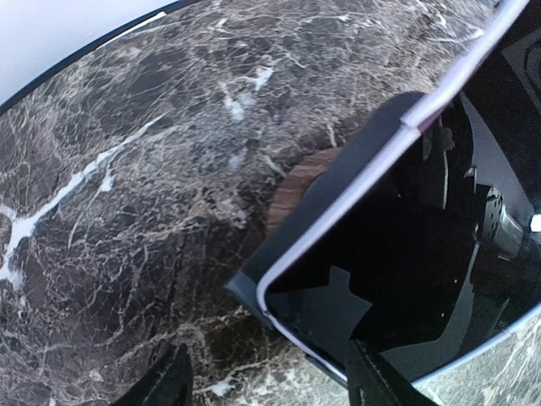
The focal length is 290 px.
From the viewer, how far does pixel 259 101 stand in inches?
6.06

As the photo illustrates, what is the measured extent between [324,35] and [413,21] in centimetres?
10.7

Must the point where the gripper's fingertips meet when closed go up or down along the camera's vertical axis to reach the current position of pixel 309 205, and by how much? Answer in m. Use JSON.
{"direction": "up", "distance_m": 0.054}

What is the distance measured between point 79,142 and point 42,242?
57 mm

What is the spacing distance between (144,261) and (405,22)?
268 millimetres

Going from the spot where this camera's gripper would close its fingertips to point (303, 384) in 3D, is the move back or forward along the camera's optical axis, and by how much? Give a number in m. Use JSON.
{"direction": "forward", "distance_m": 0.025}

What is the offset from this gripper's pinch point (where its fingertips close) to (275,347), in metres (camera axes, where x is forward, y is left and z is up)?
(0.029, -0.003, -0.011)

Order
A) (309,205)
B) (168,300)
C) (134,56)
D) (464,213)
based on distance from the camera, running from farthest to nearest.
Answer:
(134,56), (168,300), (309,205), (464,213)

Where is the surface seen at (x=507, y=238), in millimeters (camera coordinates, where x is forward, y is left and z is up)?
(62, -70, -10)

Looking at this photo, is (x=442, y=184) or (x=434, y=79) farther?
(x=434, y=79)

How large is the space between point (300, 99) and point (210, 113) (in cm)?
5.2

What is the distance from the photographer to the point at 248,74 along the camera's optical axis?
6.24 inches

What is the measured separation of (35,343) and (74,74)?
15.9cm

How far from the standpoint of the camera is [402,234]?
7.4 centimetres

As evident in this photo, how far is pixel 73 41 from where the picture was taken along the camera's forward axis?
0.16 m

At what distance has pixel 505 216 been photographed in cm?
6.1

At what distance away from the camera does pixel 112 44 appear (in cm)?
15.5

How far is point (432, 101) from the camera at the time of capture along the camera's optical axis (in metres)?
0.06

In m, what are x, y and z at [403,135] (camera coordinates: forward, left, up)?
(0.065, -0.035, 0.017)

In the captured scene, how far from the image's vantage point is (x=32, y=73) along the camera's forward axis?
15.4cm

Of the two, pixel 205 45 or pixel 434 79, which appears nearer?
pixel 205 45

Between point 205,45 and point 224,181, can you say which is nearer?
point 224,181

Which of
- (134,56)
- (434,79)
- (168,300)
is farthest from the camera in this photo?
(434,79)

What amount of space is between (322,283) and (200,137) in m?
0.10

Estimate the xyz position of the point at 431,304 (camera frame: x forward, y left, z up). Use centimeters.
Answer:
(7.6, -5.2, -3.1)

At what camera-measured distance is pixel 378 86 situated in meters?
0.17

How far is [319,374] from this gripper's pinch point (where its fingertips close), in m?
0.04
